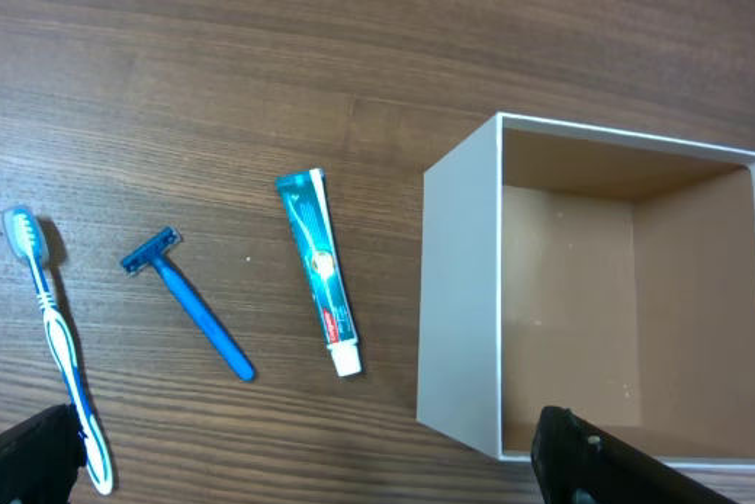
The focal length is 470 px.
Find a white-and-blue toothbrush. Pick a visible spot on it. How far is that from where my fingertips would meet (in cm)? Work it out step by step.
Where the fingertips would meet: at (304, 429), depth: about 9.5 cm
White-and-blue toothbrush: at (21, 224), depth: about 28.6 cm
Ahead = object depth - fingertip depth = 28.6 - 9.5 = 19.1 cm
Right of the fingertips: about -17.5 cm
Down from the fingertips: about -5.7 cm
Straight-line distance = sqrt(ahead^2 + right^2 + down^2) = sqrt(19.1^2 + (-17.5)^2 + (-5.7)^2) = 26.5 cm
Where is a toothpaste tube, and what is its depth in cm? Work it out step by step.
Location: (301, 188)
Edges: (298, 173), (348, 373)
Size in pixels = sqrt((348 - 298)^2 + (373 - 173)^2) = 206 px
True size: about 14.3 cm
Distance = focal length * true size / size in pixels = 470 * 14.3 / 206 = 32.6 cm
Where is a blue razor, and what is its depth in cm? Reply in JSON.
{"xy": [150, 253], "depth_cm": 30.7}
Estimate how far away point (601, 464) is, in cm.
7.4
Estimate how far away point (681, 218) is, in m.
0.335
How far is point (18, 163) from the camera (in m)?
0.313
